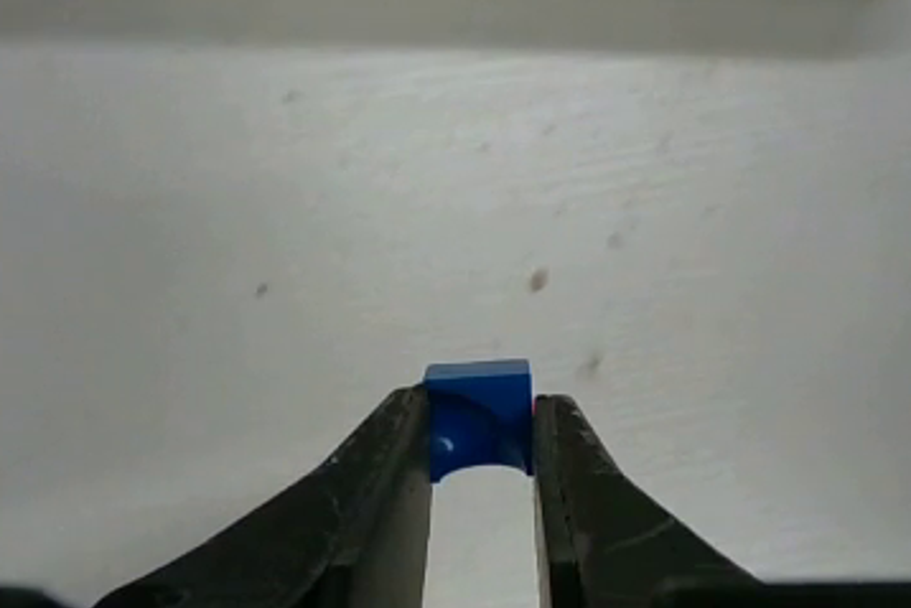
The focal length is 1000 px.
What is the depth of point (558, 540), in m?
0.090
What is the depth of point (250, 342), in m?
0.244
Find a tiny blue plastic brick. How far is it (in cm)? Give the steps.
Position in the image: (477, 400)
Endpoints: (475, 361), (484, 463)
Size in pixels = sqrt((484 - 475)^2 + (463 - 361)^2) = 102 px
Physical size ≈ 1.5 cm
Distance = focal length * physical size / size in pixels = 1000 * 1.5 / 102 = 14.7 cm
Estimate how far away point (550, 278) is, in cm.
26.4
